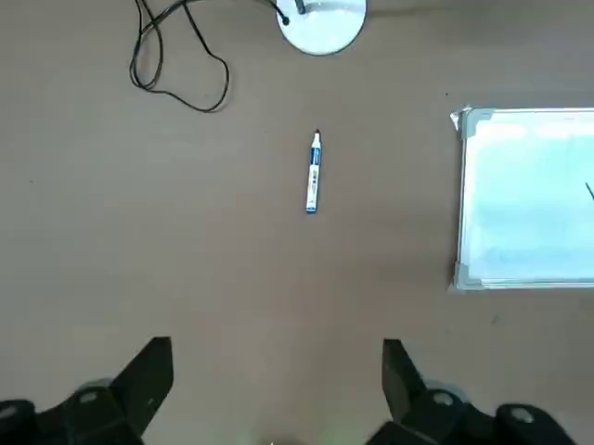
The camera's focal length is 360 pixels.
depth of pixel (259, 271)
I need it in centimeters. 62.5 centimeters
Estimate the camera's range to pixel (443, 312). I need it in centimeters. 62.4 centimeters
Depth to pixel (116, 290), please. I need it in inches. 25.1 inches
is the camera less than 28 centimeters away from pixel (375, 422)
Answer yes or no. no
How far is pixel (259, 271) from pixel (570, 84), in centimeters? 58.4 centimeters
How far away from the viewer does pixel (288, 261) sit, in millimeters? 621 millimeters
